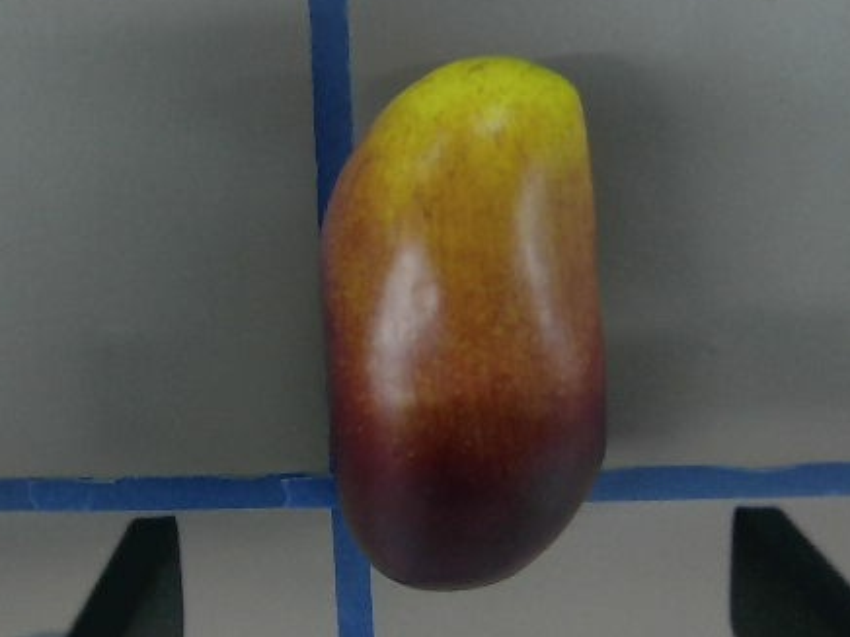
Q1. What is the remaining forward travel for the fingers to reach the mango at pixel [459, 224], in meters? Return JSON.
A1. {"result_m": 0.026}

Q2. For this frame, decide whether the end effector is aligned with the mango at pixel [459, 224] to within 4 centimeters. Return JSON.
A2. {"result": false}

